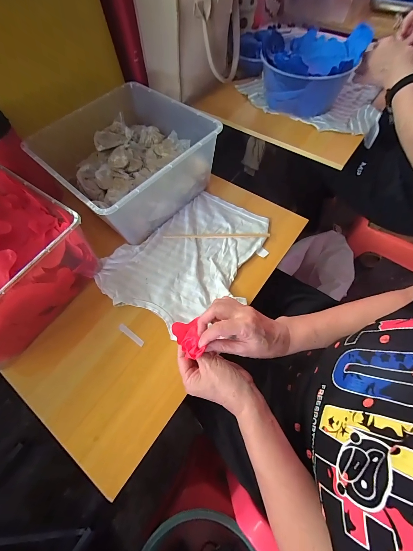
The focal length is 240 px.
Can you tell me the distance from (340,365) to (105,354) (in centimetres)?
36.7

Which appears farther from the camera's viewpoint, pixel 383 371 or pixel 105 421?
pixel 105 421

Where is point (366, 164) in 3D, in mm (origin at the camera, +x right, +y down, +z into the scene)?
(421, -291, 627)

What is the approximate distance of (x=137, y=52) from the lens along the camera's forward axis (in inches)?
24.55

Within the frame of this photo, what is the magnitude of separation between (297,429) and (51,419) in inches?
14.66

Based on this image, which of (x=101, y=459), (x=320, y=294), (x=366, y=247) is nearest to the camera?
(x=101, y=459)

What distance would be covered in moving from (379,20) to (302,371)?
56.38 inches

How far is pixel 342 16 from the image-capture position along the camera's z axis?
1133mm

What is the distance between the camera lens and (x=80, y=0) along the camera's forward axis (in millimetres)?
544

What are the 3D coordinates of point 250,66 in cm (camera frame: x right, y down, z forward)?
(13.1, -62.2, 71.1)

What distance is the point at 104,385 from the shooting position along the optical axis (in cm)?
39.9

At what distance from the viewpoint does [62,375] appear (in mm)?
412

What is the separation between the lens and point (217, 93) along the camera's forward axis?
2.161ft

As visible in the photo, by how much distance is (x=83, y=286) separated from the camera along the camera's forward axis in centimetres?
47.6

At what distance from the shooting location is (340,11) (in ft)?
3.69

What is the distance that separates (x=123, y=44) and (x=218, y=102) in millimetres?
279

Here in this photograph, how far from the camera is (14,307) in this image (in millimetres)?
367

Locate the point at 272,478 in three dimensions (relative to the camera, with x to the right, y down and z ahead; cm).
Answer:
(7.4, 22.8, 26.8)

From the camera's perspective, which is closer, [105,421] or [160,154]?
[105,421]

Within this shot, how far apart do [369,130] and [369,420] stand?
658mm

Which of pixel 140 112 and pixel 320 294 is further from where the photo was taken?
pixel 140 112

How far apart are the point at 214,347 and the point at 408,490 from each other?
0.720ft

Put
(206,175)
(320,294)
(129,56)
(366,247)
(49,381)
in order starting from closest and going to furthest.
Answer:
(49,381) → (320,294) → (206,175) → (129,56) → (366,247)
